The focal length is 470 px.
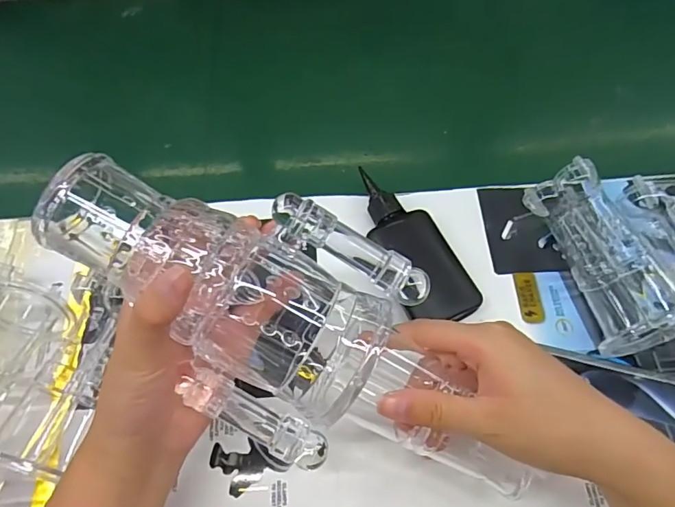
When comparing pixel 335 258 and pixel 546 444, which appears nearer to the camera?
pixel 546 444

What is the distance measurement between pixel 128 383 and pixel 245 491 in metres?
0.131

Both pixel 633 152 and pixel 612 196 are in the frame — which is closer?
pixel 612 196

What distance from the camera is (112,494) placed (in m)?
0.245

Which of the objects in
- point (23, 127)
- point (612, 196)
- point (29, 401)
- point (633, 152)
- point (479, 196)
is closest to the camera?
point (29, 401)

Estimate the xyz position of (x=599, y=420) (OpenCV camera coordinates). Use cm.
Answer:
(12.6, 8.0, 22.8)

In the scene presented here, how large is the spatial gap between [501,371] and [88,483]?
0.218m

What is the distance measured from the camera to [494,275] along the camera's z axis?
14.63 inches

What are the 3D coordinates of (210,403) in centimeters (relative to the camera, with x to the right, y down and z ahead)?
(-6.8, 8.1, 25.6)

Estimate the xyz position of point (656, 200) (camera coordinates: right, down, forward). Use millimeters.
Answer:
(231, -38, 344)

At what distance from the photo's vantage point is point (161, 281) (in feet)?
0.701

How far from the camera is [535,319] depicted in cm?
35.6

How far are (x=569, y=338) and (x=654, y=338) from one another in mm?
55

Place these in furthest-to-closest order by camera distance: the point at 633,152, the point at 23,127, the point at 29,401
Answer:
the point at 23,127
the point at 633,152
the point at 29,401

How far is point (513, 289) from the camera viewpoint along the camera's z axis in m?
0.366

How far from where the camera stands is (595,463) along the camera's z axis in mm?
222

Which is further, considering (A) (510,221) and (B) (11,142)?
(B) (11,142)

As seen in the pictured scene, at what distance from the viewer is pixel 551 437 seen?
0.225 meters

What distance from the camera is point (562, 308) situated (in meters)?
0.361

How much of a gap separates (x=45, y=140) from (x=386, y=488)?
2.636 feet

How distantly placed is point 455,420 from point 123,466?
172 millimetres

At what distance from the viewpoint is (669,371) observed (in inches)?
13.36

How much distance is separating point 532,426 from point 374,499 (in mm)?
130
